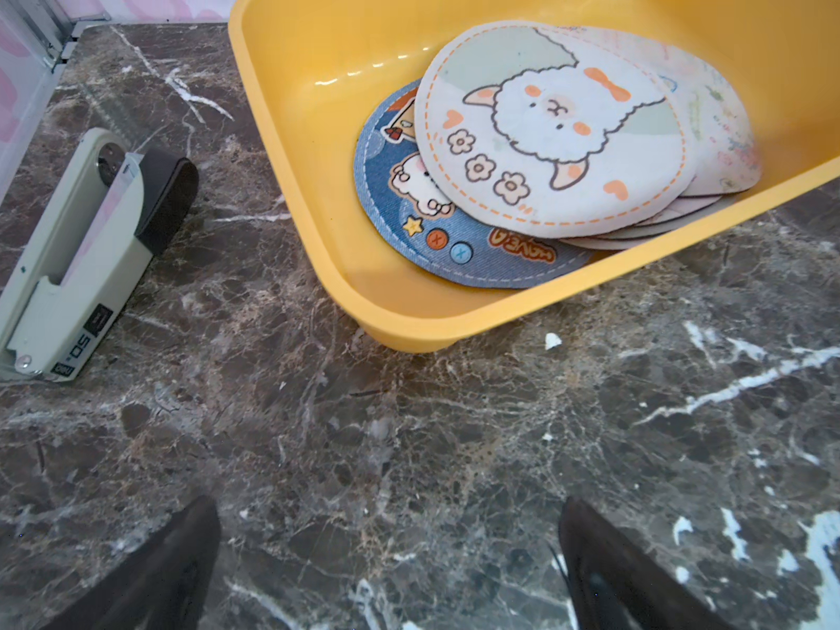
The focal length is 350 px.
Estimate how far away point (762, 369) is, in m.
0.199
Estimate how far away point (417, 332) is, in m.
0.131
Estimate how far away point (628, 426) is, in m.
0.188
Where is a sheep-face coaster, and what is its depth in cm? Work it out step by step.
Location: (553, 136)
Opposite edges: (418, 100), (690, 167)
Span in the image = √((690 − 418)² + (167 − 100)²) = 280 px
Physical span ≈ 17.3 cm
Depth = focal length × physical span ÷ span in the image = 350 × 17.3 ÷ 280 = 21.6 cm
